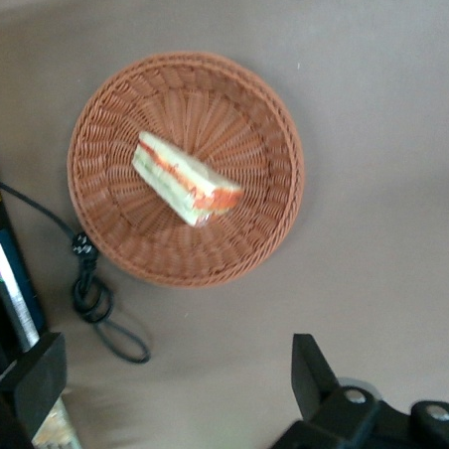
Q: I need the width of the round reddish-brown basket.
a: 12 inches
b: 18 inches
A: a
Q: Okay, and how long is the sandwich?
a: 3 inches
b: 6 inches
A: b
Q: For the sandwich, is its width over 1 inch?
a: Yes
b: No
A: a
